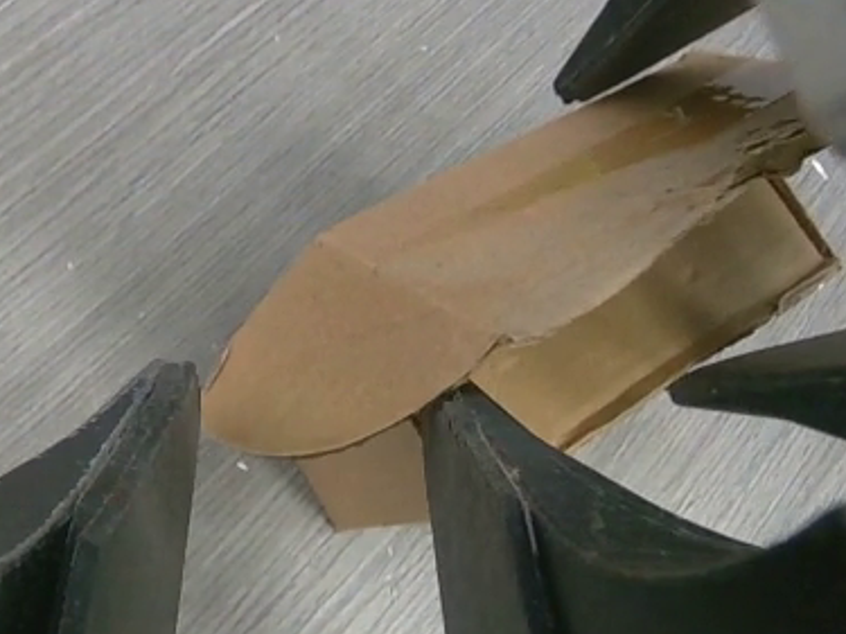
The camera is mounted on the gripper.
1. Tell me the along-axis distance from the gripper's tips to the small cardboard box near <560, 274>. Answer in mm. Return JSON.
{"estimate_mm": 12}
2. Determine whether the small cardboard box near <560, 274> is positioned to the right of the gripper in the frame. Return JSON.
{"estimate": true}
